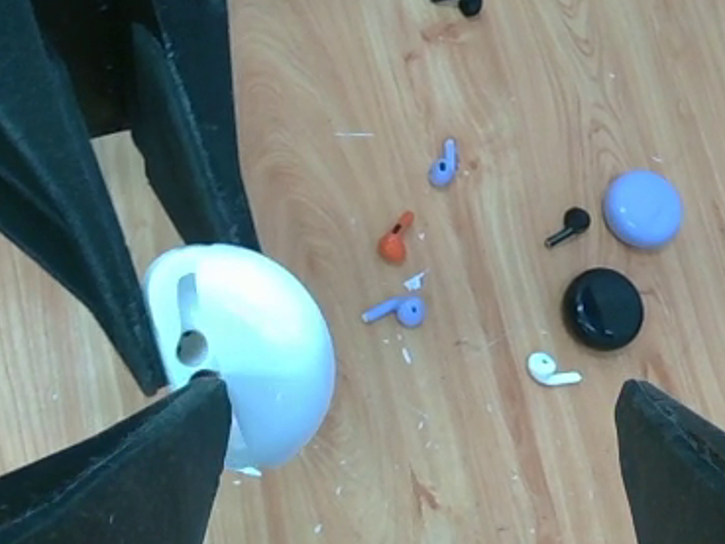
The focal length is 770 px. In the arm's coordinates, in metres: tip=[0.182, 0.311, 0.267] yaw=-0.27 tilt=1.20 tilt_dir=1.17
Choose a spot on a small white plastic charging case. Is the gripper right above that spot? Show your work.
Small white plastic charging case: at (230, 313)
Spot straight below the gripper: (277, 489)
Error right in the image: about -0.037 m
Error up in the image: about 0.016 m
Image right, in the arm's axes = (cos(yaw), sin(yaw)) = (cos(-0.27), sin(-0.27)) = (0.964, -0.267)
Image up, in the arm's axes = (-sin(yaw), cos(yaw)) = (0.267, 0.964)
Move = error right * image right + error up * image up = -0.037 * (0.964, -0.267) + 0.016 * (0.267, 0.964) = (-0.031, 0.025) m
New position = tip + move = (0.182, 0.311) + (-0.031, 0.025) = (0.151, 0.336) m
Distance to move = sqrt((-0.031)^2 + 0.025^2) = 0.040 m
Lined up (within 0.02 m)? 0.040 >= 0.02, so no
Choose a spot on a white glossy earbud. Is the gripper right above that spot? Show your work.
White glossy earbud: at (541, 364)
Spot straight below the gripper: (277, 489)
Error right in the image: about 0.141 m
Error up in the image: about 0.072 m
Image right, in the arm's axes = (cos(yaw), sin(yaw)) = (cos(-0.27), sin(-0.27)) = (0.964, -0.267)
Image up, in the arm's axes = (-sin(yaw), cos(yaw)) = (0.267, 0.964)
Move = error right * image right + error up * image up = 0.141 * (0.964, -0.267) + 0.072 * (0.267, 0.964) = (0.155, 0.032) m
New position = tip + move = (0.182, 0.311) + (0.155, 0.032) = (0.337, 0.343) m
Distance to move = sqrt(0.155^2 + 0.032^2) = 0.158 m
Lined up (within 0.02 m)? 0.158 >= 0.02, so no
